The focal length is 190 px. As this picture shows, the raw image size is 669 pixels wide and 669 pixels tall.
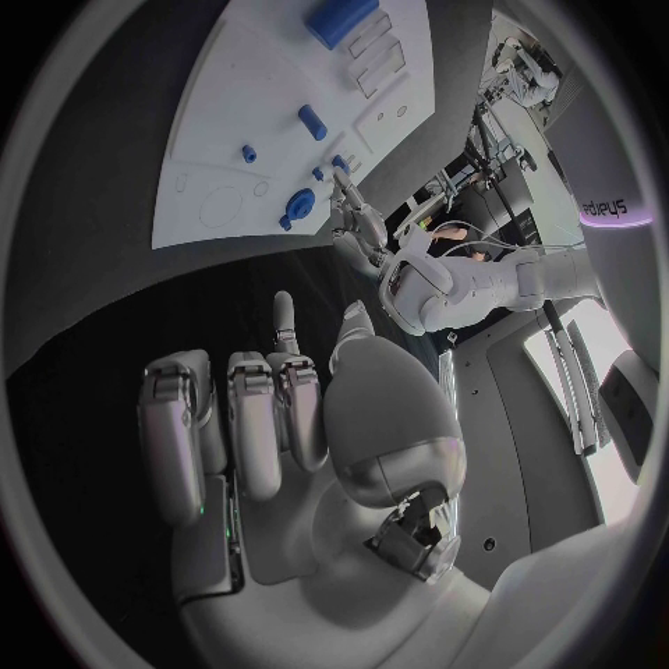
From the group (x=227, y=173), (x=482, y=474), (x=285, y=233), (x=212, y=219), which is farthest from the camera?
(x=482, y=474)

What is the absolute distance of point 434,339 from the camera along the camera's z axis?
2.944 m

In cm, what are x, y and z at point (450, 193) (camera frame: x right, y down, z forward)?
(96.5, -90.2, 115.1)

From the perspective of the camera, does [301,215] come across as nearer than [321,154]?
No

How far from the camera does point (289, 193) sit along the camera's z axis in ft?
0.915

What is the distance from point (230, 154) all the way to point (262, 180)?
0.261 feet

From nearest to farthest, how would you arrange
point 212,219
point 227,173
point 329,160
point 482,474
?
point 227,173
point 212,219
point 329,160
point 482,474

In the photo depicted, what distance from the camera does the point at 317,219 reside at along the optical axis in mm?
422

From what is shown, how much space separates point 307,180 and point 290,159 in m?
0.074

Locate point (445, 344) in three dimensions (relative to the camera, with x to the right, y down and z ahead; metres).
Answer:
(2.023, 0.152, 2.923)

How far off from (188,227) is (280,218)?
174 millimetres

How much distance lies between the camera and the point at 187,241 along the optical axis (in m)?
0.205

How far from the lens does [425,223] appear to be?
70.85 inches

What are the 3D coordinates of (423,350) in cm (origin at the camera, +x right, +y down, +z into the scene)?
(128.0, 18.0, 239.0)

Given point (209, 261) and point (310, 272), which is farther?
point (310, 272)

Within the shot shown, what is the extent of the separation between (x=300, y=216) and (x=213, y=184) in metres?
0.182

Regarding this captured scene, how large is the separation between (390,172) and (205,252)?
0.476 metres

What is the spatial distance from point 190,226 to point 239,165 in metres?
0.095

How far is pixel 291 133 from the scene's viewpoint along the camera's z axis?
168mm

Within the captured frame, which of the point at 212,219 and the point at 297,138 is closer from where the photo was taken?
the point at 297,138

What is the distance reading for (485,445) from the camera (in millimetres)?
1413

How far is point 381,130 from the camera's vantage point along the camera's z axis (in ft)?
0.806

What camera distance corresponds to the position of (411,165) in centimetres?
44.6
